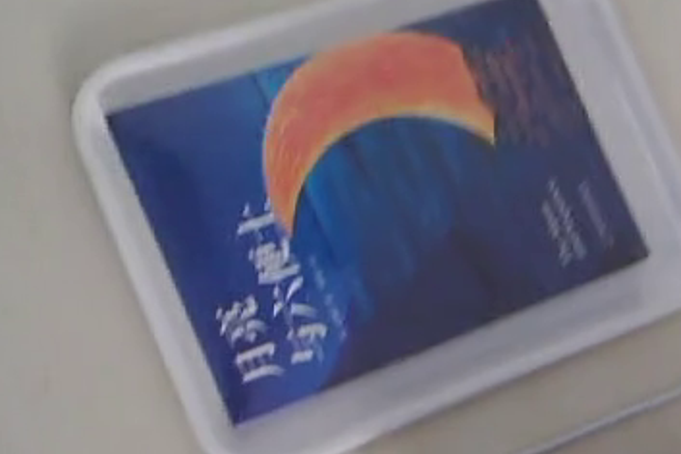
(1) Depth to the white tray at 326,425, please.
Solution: Around 40.8 cm.
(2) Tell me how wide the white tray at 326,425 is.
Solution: Somewhere near 26.2 cm.
